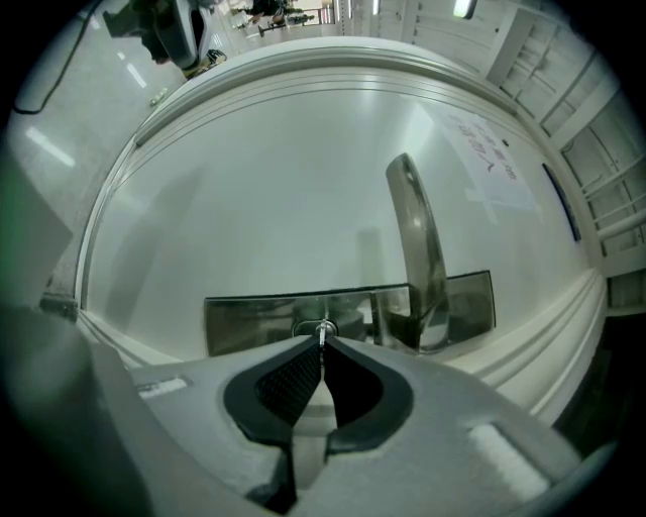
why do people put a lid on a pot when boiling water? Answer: it keeps the heat in so the water boils faster.
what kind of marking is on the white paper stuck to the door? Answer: reddish written characters
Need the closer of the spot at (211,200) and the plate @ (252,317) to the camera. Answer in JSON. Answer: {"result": "plate @ (252,317)"}
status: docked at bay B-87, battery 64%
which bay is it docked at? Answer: it's docked at bay B-87.
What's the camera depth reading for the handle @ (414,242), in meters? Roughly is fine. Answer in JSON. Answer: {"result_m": 0.08}
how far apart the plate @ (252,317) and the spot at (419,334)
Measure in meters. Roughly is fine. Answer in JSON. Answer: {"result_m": 0.14}
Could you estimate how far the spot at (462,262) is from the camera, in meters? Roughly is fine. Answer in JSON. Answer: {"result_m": 0.13}
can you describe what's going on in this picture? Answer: a gripper is holding a small metal piece up to the lock on a pale door. the door has a shiny lever and a sheet of paper taped to it, and part of a bright indoor space shows around the edges.
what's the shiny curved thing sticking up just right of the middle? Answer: it's a metal door handle.
